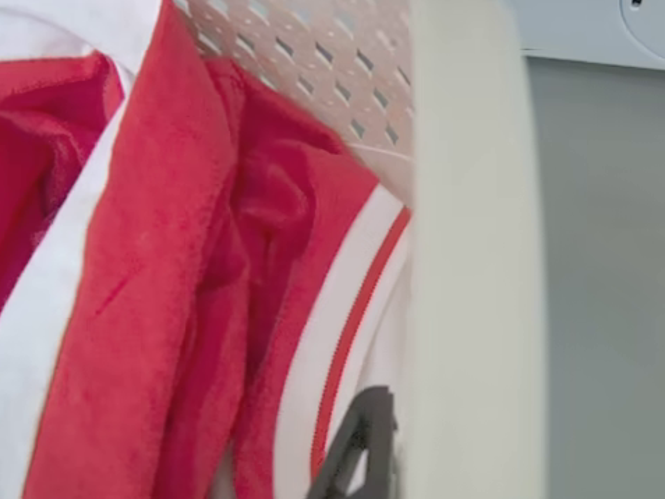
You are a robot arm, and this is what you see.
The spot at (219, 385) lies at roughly 16.2 cm from the camera.
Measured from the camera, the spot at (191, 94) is 17.6 cm away.
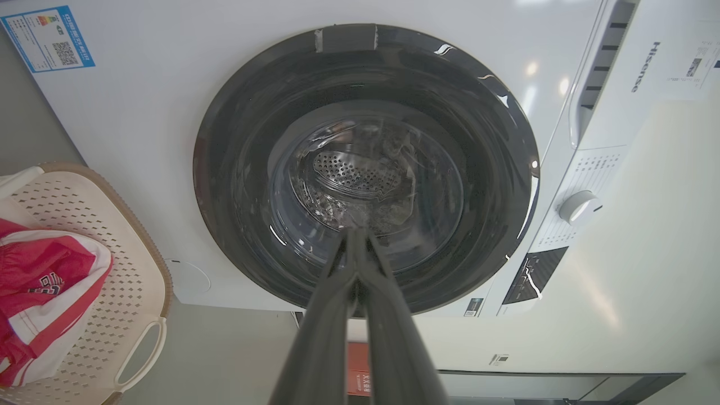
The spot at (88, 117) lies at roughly 39.1 cm from the camera.
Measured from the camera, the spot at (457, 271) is 48.5 cm away.
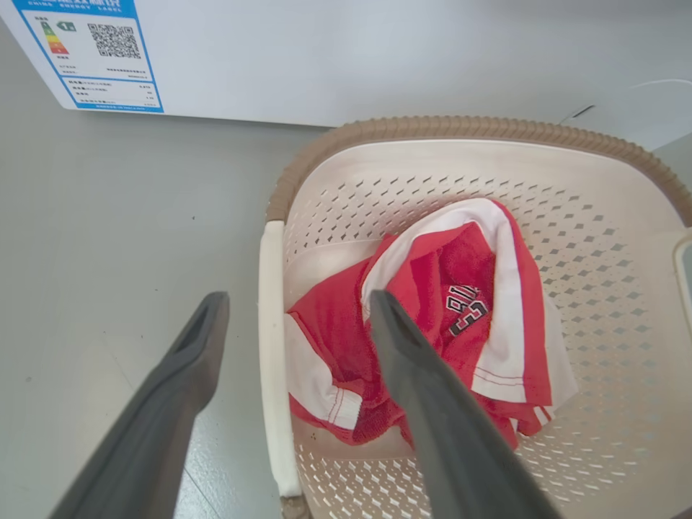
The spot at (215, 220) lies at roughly 30.0 cm from the camera.
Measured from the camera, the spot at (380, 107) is 31.6 cm away.
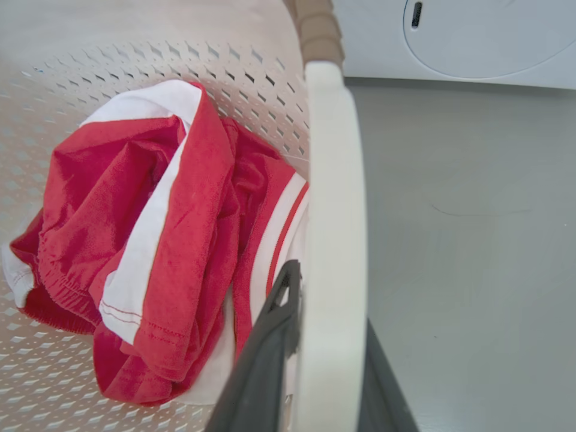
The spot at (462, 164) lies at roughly 22.0 cm from the camera.
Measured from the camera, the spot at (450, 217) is 21.3 cm away.
